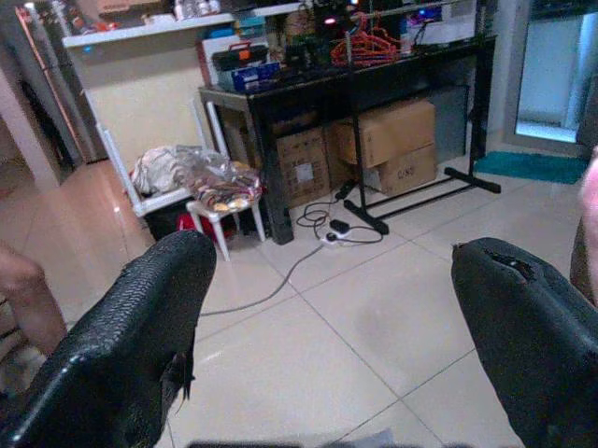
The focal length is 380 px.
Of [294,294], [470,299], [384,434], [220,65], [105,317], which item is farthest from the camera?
[220,65]

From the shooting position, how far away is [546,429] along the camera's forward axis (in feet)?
0.236

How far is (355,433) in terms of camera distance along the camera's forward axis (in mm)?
959

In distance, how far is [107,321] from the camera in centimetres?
6.3

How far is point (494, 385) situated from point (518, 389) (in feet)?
0.051

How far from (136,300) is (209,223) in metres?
1.772

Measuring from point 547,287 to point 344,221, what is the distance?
69.89 inches

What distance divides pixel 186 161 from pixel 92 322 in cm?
161.0

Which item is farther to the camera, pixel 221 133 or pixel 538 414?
pixel 221 133

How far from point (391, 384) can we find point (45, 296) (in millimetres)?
992

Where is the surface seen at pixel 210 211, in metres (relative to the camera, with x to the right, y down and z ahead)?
(-0.391, -0.049, 1.591)

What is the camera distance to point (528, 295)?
7.2cm

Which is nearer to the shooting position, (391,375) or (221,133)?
(391,375)

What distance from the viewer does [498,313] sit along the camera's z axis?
0.265 ft

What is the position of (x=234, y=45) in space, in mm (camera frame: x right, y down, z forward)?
(-331, -845, 1808)

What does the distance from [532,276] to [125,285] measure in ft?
0.256

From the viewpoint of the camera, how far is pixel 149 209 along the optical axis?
1748mm

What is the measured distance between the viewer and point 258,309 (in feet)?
4.573

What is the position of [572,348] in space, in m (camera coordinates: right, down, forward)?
(0.043, 0.020, 0.062)

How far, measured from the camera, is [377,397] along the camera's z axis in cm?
103.1

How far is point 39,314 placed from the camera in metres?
1.057

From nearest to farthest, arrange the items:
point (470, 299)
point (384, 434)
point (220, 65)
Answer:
point (470, 299), point (384, 434), point (220, 65)
